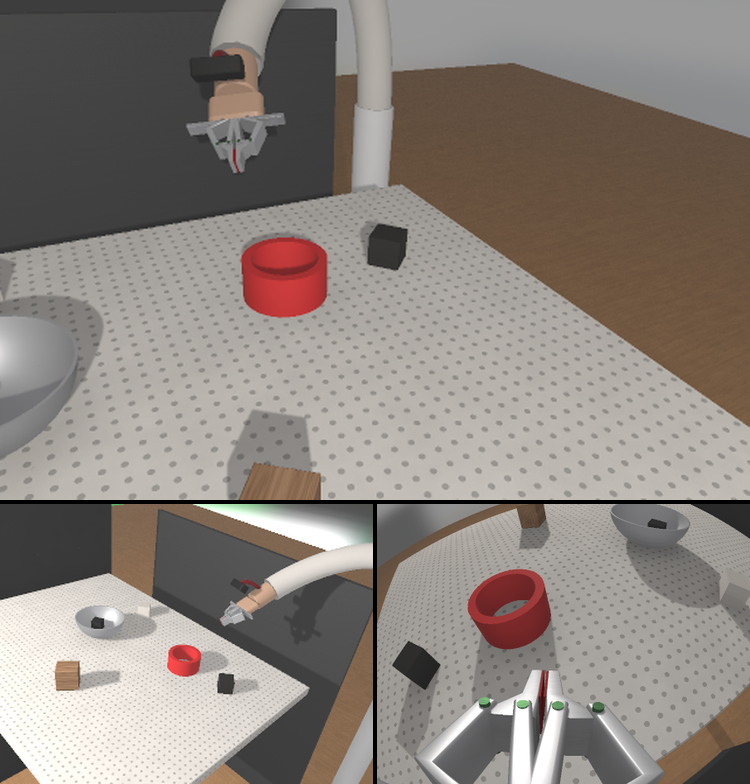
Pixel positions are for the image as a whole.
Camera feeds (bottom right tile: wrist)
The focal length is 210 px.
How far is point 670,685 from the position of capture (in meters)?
0.199

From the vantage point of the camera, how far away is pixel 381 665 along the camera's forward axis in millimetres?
268

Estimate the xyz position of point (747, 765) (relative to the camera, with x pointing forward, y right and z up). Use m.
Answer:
(0.445, 0.640, -0.408)

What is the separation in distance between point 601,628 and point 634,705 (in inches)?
4.04

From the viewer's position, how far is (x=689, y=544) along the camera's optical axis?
35.9 centimetres

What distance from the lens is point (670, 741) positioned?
0.167 m

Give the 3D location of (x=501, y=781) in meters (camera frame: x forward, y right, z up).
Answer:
(0.163, -0.058, -0.129)

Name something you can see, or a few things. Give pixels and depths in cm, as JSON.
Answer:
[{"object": "cube", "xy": [416, 665], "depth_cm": 21.1}, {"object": "bowl", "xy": [642, 517], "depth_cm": 38.7}, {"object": "block", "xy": [531, 512], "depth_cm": 42.1}]

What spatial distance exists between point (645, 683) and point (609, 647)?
58mm

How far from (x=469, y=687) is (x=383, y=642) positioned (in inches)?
9.89

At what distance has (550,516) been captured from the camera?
0.493m

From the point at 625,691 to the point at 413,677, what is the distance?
0.246 m

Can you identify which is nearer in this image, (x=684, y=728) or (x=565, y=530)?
(x=684, y=728)

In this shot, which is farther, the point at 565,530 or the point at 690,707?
the point at 565,530

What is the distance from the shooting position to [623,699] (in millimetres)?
198

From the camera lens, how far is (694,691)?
0.191 m

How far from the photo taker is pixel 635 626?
248mm
